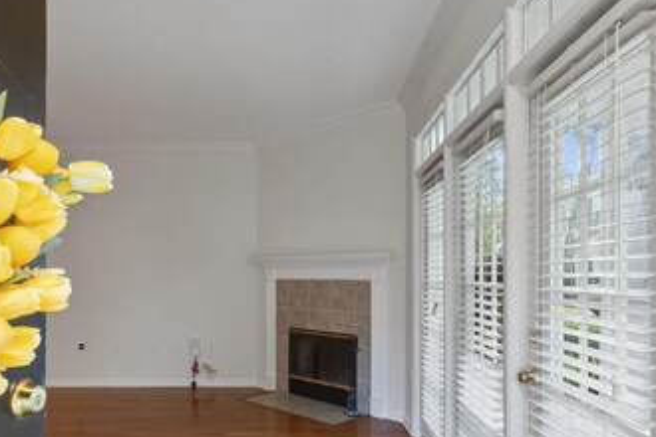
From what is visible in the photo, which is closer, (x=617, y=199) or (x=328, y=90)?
(x=617, y=199)

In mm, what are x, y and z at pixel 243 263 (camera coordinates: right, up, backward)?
(-922, -509, -5720)

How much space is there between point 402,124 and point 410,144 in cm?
38

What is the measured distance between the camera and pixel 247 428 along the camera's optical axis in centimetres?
406

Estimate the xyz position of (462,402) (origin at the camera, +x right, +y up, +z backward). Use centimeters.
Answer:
(69, -96, -266)

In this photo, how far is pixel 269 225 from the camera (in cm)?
559

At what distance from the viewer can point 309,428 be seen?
4.05 metres

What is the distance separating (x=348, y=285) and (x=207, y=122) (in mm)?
2020

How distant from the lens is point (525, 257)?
187 centimetres

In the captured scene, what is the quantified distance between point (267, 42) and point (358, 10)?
2.16ft

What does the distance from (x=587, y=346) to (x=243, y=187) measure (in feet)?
15.3

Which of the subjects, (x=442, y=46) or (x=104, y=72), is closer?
(x=442, y=46)

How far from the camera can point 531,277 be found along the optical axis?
185 cm

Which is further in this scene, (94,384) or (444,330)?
(94,384)

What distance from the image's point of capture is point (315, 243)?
201 inches

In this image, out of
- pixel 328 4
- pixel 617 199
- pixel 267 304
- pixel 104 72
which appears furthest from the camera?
pixel 267 304

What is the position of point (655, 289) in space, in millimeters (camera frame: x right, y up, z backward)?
(731, -163, -1177)

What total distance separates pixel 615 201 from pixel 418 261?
242 cm

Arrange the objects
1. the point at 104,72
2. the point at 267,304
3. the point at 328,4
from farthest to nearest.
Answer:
1. the point at 267,304
2. the point at 104,72
3. the point at 328,4

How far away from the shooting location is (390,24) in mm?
3097

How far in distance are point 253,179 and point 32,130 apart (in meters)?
5.22

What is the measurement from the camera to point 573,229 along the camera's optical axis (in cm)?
158

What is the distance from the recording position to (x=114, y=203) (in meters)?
5.79
